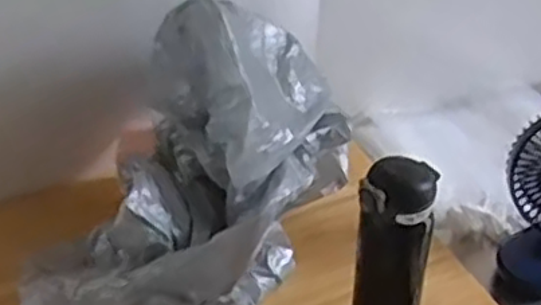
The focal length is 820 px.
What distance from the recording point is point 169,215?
0.757 m

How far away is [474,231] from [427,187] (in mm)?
334

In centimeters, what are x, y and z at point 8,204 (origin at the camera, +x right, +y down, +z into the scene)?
(-31.3, 6.3, 99.1)

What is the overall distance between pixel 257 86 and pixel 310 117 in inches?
3.35

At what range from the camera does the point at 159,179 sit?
0.765m

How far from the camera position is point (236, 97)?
0.754 m

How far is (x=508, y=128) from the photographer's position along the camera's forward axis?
1.170 metres

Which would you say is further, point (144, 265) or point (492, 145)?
point (492, 145)

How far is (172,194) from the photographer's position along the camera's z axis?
77.6 cm

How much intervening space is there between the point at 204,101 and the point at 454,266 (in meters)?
0.331

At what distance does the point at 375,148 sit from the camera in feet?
3.657

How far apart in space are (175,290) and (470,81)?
2.391 feet

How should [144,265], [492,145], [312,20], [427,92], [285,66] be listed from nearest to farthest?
1. [144,265]
2. [285,66]
3. [312,20]
4. [492,145]
5. [427,92]

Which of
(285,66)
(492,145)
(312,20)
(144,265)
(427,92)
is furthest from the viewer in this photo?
(427,92)

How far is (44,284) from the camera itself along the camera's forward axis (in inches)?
29.49

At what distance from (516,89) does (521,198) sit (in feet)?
1.409

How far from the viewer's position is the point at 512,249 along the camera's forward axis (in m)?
0.919

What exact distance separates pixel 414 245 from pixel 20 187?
0.522 m

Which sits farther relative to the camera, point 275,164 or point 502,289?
point 502,289

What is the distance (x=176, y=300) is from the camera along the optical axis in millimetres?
731

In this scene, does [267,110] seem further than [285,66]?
No

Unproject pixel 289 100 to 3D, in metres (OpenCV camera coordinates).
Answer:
(0.019, -0.052, 0.824)

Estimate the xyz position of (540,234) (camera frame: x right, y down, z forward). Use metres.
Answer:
(0.302, 0.092, 0.908)
